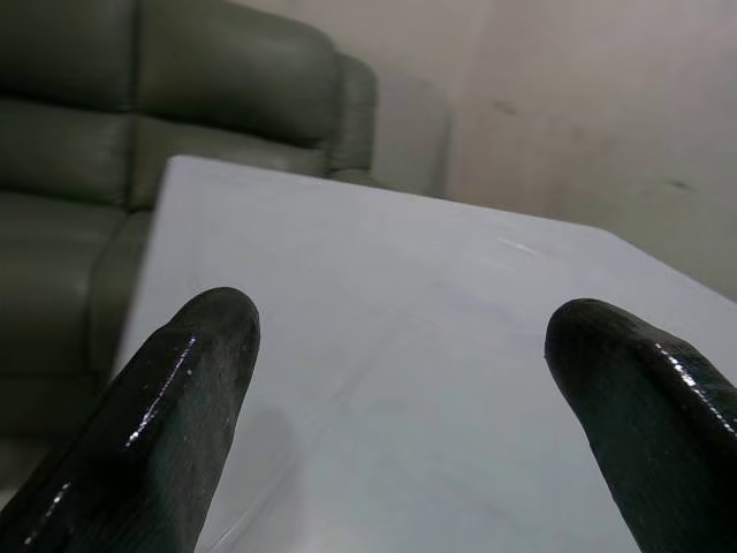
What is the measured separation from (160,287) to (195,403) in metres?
0.26

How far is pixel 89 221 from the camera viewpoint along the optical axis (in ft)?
3.17

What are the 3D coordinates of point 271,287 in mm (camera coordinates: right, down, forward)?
(-76, 10, 337)

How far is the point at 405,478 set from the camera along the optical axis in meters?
0.20

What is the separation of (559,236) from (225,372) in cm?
71.0

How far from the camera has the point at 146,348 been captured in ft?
0.23

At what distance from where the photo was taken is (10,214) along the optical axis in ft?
2.99

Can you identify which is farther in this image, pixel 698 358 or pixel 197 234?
pixel 197 234

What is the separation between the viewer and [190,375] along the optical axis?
0.222ft

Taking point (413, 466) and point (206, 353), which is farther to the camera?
point (413, 466)

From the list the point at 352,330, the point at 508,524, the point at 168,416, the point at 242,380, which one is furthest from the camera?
the point at 352,330

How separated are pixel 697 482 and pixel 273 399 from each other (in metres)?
0.19

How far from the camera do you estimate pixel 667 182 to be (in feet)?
3.12

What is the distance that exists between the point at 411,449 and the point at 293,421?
0.06 metres

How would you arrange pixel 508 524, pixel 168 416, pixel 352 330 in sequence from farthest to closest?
pixel 352 330 → pixel 508 524 → pixel 168 416

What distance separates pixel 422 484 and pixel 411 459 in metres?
0.01

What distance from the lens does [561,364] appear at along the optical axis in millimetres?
97

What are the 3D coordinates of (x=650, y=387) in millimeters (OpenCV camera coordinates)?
(41, 17, 70)

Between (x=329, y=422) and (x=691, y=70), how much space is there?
1060 mm

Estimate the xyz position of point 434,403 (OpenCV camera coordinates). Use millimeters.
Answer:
(32, 72, 260)

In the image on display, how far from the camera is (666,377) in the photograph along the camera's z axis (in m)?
0.07

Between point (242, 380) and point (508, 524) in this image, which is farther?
point (508, 524)

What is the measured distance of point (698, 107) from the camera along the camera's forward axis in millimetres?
909
